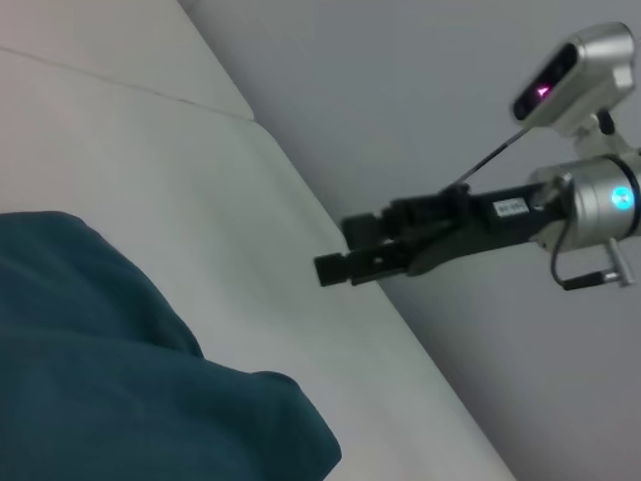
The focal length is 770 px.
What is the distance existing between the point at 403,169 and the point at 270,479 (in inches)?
20.81

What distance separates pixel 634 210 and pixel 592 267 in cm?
35.5

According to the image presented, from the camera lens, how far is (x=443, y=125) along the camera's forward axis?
2.863 ft

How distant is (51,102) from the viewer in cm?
53.6

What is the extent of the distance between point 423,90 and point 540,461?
43.1 cm

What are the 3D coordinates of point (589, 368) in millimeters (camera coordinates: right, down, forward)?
(286, 136, 831)

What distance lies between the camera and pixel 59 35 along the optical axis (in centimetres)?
61.6

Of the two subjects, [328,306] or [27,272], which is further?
[328,306]

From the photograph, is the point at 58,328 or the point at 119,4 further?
the point at 119,4

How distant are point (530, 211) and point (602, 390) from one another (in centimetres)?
42.7

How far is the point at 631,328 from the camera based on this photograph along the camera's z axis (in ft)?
2.674

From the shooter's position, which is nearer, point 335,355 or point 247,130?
point 335,355

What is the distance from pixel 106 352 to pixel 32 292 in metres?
0.048

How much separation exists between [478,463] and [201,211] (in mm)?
378

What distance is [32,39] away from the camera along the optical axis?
57.4 centimetres

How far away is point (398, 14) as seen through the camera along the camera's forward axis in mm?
884

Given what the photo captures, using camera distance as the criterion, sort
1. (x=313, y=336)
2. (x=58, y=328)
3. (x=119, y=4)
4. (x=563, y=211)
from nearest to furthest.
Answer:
1. (x=58, y=328)
2. (x=563, y=211)
3. (x=313, y=336)
4. (x=119, y=4)

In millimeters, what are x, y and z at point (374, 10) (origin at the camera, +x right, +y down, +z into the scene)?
(62, -268, 895)

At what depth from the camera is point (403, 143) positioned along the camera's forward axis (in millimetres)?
890

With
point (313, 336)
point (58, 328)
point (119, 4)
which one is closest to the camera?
point (58, 328)

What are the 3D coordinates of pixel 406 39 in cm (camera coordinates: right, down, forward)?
(9.9, -23.0, 88.2)

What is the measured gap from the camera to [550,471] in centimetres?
85.0

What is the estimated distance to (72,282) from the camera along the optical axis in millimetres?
414
